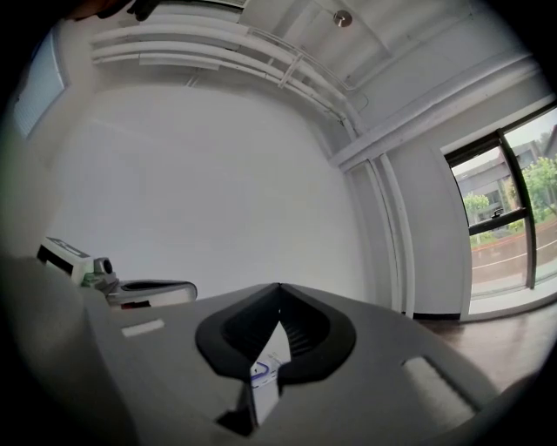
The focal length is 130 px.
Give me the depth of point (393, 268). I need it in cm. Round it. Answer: around 102 cm
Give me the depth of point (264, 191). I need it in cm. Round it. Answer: around 85 cm
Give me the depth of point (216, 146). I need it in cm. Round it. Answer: around 76 cm
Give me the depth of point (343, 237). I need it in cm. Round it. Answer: around 116 cm
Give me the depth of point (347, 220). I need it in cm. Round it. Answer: around 127 cm
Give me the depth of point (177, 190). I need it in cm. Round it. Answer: around 58 cm
